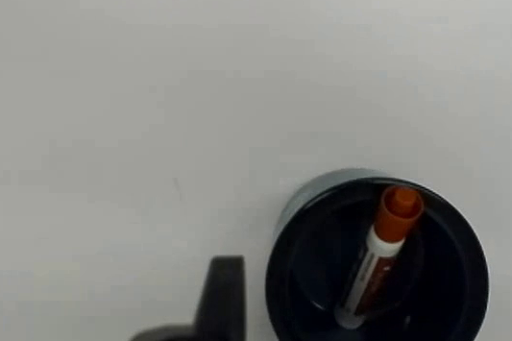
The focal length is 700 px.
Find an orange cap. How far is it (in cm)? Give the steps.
Position in the image: (399, 211)
Edges: (391, 242), (407, 187)
Span in pixels = sqrt((407 - 391)^2 + (242 - 187)^2) = 57 px
True span: about 2.5 cm
Depth = focal length * true span / span in pixels = 700 * 2.5 / 57 = 30.7 cm
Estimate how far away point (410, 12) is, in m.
0.40
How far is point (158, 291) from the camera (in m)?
0.41
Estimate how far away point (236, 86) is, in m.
0.40
